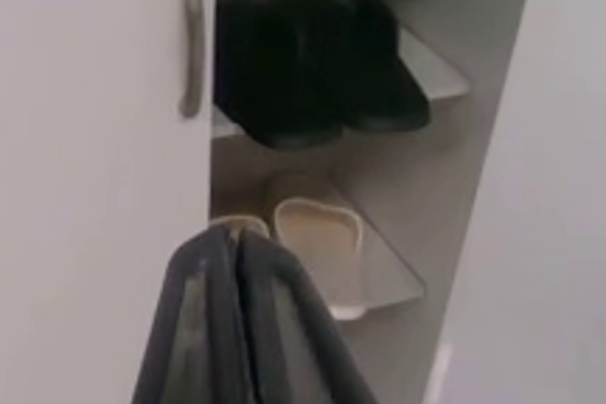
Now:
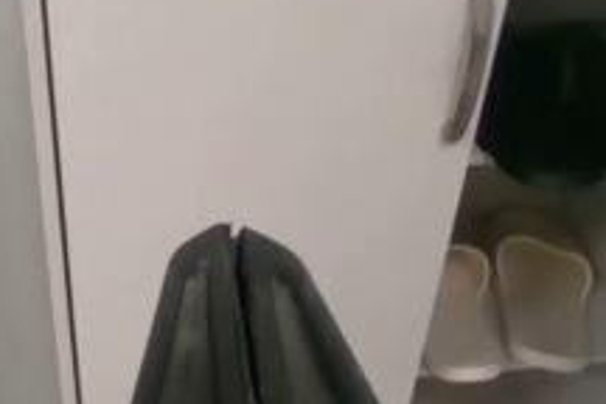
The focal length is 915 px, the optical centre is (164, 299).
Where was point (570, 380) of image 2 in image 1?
[355, 326]
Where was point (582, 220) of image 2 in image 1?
[346, 175]
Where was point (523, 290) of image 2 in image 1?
[301, 249]
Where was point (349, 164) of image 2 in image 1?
[96, 150]
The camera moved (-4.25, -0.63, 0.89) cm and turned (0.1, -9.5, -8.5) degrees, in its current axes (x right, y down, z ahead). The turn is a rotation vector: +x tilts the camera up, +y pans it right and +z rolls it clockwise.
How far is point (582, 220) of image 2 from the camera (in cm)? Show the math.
Same point in image 1: (346, 175)
Lens distortion: small
Without the rotation = (346, 175) rotated by (-0.1, 9.5, 8.5) degrees = (528, 212)
Shift in x = 528 - 582 = -54 px
Pixels from centre = 528 - 164 = 364 px
Depth = (focal length × move right - pixels from centre × move ahead) / shift = (915 × (-4.25) - 364 × 0.89) / (-54) = (-3888.75 - 323.96) / (-54) = -4212.71 / (-54) = 78.0 cm
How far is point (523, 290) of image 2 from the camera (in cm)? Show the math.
Same point in image 1: (301, 249)
Lens distortion: small
Without the rotation = (301, 249) rotated by (-0.1, 9.5, 8.5) degrees = (467, 282)
Shift in x = 467 - 523 = -56 px
Pixels from centre = 467 - 164 = 303 px
Depth = (focal length × move right - pixels from centre × move ahead) / shift = (915 × (-4.25) - 303 × 0.89) / (-56) = (-3888.75 - 269.67) / (-56) = -4158.42 / (-56) = 74.3 cm
